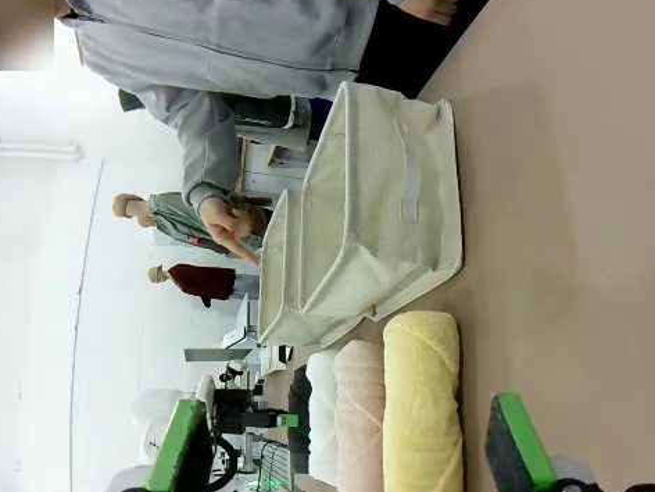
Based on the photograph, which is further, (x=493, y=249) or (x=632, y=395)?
(x=493, y=249)

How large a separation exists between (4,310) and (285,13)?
18.060ft

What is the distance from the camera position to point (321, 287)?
596 mm

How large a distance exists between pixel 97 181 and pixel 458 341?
19.657 ft

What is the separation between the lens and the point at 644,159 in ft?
0.951

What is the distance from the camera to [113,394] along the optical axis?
495.1cm

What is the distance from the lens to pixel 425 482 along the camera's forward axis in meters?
0.428

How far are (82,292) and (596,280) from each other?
5.705 meters

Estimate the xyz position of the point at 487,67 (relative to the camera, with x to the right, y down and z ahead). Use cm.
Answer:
(17.1, -19.6, 50.6)

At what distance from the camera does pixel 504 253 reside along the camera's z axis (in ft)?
1.472

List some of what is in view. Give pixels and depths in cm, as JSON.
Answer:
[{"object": "yellow towel", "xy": [425, 413], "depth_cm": 45.3}, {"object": "pink-beige towel", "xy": [361, 423], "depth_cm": 61.6}]

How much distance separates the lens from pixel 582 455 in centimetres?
31.0

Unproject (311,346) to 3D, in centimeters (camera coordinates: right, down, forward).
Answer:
(-3.8, 23.0, 114.0)

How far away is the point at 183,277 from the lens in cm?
489.0

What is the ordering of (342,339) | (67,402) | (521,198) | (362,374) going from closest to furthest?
(521,198) < (362,374) < (342,339) < (67,402)

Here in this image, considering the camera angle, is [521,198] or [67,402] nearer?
[521,198]

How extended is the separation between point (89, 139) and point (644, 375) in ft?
19.446

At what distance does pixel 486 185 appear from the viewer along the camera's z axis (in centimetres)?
49.1
